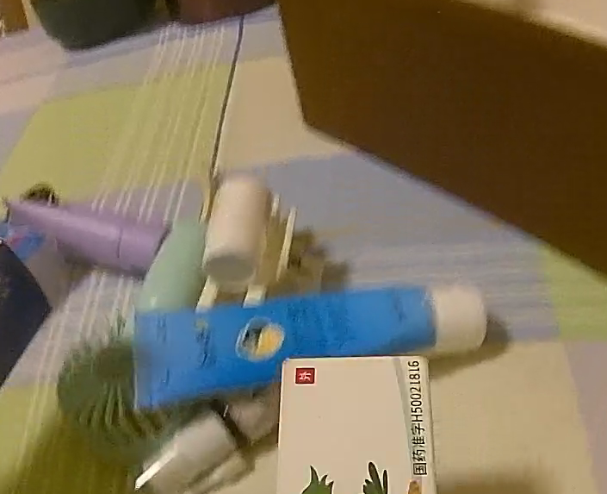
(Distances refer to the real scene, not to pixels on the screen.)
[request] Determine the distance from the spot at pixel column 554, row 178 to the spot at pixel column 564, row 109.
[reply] 3.8 centimetres
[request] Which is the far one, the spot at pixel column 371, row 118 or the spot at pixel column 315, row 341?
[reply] The spot at pixel column 371, row 118
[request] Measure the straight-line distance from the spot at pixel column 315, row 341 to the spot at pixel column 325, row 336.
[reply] 0.4 centimetres
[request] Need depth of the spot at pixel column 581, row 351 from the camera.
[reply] 25.4 centimetres
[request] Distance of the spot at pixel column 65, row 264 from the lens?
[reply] 34.7 centimetres
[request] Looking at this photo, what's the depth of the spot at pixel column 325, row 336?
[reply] 24.6 centimetres
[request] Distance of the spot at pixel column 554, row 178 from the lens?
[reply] 26.8 centimetres
